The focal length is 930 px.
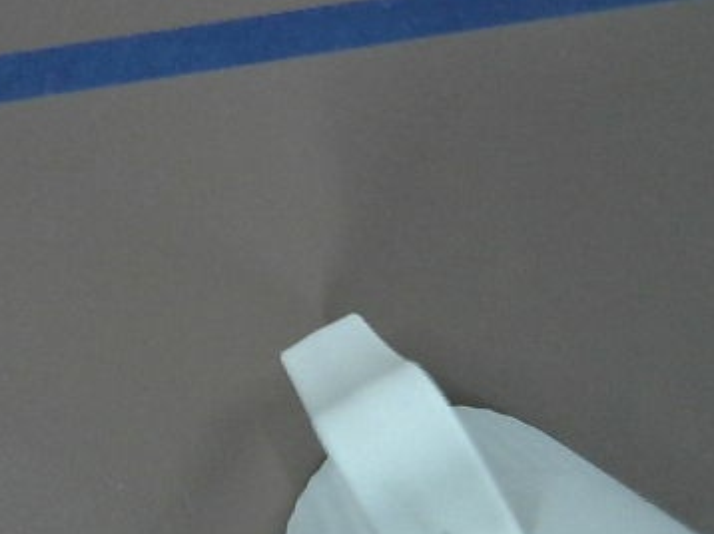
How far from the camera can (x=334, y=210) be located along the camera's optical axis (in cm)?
20.5

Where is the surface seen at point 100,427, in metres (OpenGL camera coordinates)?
(-0.057, -0.036, -0.200)

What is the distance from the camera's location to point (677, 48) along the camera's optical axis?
8.48 inches

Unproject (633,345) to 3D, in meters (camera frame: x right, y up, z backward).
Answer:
(0.063, -0.018, -0.220)

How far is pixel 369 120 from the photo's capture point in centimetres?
20.5

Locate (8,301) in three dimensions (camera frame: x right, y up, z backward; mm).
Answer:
(-75, -8, -194)

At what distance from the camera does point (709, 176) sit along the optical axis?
0.220 meters

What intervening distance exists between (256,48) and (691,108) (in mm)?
98

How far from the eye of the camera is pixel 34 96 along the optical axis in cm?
19.1

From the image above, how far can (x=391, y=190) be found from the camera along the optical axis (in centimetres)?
20.7

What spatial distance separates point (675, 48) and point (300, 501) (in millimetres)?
130

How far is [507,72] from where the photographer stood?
209mm

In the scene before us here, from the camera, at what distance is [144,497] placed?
0.203 m

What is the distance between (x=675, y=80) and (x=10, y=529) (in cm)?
17.9

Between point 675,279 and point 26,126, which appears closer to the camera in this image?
point 26,126

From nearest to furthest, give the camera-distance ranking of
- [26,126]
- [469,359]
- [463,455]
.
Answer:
[463,455] → [26,126] → [469,359]

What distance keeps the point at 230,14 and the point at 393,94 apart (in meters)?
0.039

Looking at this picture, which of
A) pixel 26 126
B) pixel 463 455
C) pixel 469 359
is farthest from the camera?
pixel 469 359

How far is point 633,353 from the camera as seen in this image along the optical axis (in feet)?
0.724

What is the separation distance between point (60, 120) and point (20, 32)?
2.0 cm

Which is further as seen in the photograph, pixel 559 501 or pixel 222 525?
pixel 222 525

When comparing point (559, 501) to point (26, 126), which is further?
point (26, 126)
